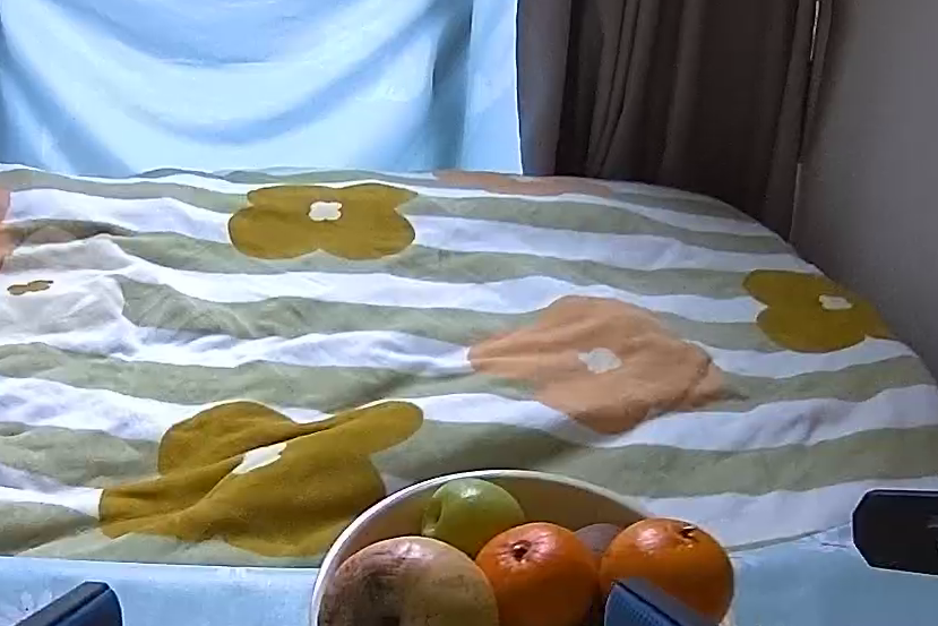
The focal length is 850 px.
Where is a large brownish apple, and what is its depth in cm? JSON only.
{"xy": [410, 625], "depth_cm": 31.2}
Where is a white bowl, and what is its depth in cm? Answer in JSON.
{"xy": [548, 497], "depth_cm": 44.3}
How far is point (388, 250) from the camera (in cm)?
111.9
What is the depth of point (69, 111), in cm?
152.6
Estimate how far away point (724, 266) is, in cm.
115.4
